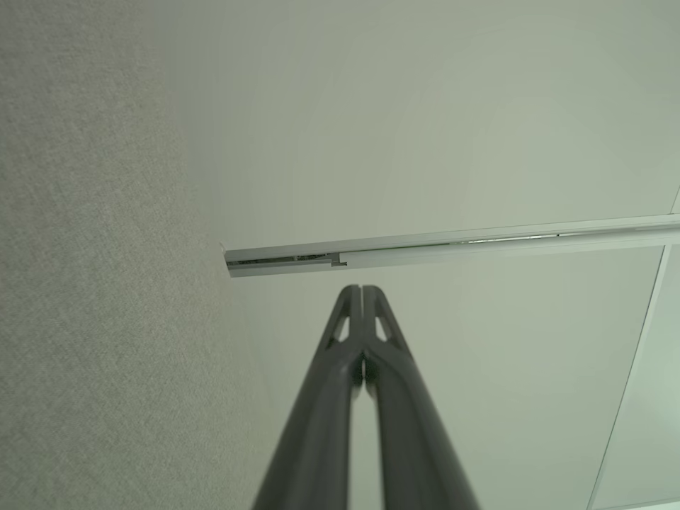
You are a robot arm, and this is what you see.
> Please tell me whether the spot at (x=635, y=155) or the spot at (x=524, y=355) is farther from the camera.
the spot at (x=524, y=355)
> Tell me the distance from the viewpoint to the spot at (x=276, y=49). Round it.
24 inches
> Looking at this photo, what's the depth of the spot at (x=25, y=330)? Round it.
7 inches
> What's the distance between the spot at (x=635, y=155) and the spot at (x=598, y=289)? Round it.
13 inches
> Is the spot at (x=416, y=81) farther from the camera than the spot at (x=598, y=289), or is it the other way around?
the spot at (x=598, y=289)
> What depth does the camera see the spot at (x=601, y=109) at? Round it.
25 inches
